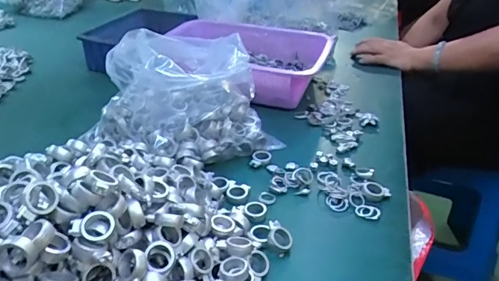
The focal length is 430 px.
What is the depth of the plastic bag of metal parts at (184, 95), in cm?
57.5
